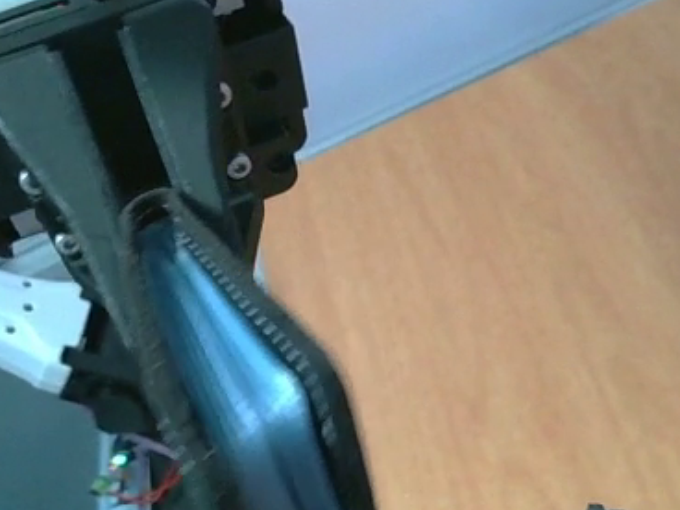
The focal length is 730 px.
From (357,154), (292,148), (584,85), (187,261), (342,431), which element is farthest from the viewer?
(357,154)

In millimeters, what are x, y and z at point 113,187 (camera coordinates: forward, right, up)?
(145, -46, 14)

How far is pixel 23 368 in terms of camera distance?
44.5cm

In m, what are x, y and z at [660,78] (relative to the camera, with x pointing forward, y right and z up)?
(0.609, 0.256, 0.141)

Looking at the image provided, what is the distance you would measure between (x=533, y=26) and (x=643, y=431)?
44.1 cm

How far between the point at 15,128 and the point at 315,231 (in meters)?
0.51

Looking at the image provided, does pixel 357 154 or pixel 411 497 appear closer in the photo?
pixel 411 497

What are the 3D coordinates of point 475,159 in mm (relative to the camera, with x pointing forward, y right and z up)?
(633, 114, 80)

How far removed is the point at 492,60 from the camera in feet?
2.43

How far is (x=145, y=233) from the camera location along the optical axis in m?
0.14

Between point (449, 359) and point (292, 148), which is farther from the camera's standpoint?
point (449, 359)

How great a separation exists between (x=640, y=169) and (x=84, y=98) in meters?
0.49

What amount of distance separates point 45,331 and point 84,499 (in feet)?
0.67

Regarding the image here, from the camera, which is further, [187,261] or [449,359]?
[449,359]

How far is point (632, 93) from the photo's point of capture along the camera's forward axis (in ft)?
2.00

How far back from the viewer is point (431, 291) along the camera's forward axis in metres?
0.57

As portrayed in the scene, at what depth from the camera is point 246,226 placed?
7.33 inches

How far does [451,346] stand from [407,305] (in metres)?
0.05

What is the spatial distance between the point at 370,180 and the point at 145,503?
337mm

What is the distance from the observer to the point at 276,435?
9.4 cm

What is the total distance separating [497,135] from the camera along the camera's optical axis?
0.64 metres

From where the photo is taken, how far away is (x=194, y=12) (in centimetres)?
16.2

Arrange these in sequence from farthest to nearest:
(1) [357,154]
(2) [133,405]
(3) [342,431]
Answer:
(1) [357,154] → (2) [133,405] → (3) [342,431]
